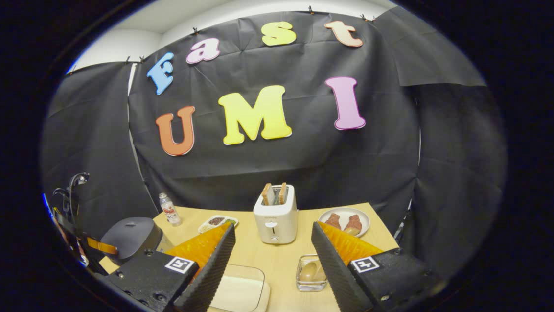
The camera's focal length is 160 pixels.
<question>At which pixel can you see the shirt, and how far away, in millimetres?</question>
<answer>No shirt visible.</answer>
<question>Is it the case that the table at pixel (x=281, y=264) lies farther from the camera than point (x=196, y=183)?</question>
<answer>No.</answer>
<question>Tell me the distance from the viewpoint to point (x=251, y=242).</question>
<answer>487mm.</answer>
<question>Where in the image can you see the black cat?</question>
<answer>Not in the image.</answer>
<question>Quick one: depth of point (x=317, y=183)?</question>
<answer>789mm.</answer>
